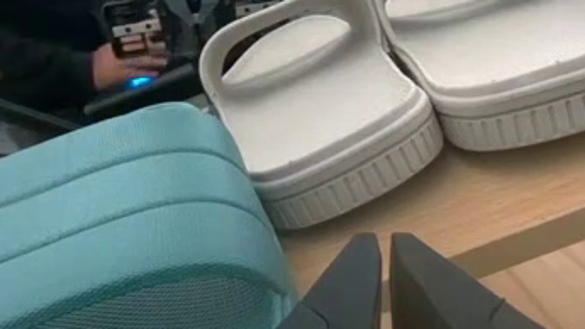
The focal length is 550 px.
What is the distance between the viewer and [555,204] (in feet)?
0.52

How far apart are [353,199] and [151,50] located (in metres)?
0.46

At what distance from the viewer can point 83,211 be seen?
0.474ft

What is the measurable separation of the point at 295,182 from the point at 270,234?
0.118 ft

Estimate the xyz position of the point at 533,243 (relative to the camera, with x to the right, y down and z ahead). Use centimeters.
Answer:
(7.1, 2.3, 15.6)

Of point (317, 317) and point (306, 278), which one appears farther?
point (306, 278)

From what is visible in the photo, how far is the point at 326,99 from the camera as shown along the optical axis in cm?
24.4

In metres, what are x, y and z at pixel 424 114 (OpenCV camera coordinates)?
(0.047, -0.018, 0.190)

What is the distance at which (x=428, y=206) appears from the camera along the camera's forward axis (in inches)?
7.26

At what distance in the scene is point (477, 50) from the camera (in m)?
0.23

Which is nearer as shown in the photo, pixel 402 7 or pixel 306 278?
pixel 306 278

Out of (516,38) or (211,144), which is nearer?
(211,144)

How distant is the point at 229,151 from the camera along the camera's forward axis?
6.78 inches

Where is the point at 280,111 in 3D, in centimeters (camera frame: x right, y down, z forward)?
(-0.5, -2.5, 25.3)

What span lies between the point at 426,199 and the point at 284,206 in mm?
49

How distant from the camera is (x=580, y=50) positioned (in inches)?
7.13

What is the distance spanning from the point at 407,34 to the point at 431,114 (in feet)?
0.33

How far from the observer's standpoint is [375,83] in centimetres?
23.5

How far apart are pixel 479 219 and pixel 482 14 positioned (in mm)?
151

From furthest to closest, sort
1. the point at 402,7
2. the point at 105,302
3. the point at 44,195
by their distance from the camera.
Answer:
1. the point at 402,7
2. the point at 44,195
3. the point at 105,302

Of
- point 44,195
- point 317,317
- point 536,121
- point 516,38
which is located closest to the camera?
point 317,317

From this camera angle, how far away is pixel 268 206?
18.8 cm
